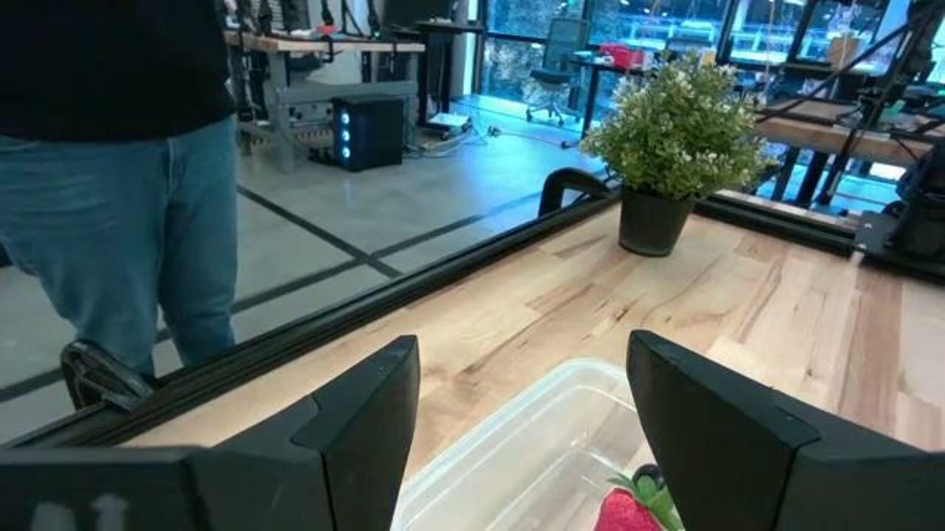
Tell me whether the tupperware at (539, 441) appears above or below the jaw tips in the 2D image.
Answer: The tupperware at (539, 441) appears below the jaw tips in the 2D image.
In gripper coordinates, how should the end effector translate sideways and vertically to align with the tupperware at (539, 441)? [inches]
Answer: You'd move 1.0 inches right and 5.1 inches down.
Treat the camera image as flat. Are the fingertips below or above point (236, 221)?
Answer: In the camera image, the fingertips are below point (236, 221).
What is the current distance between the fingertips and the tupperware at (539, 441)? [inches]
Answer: 7.3 inches, roughly.
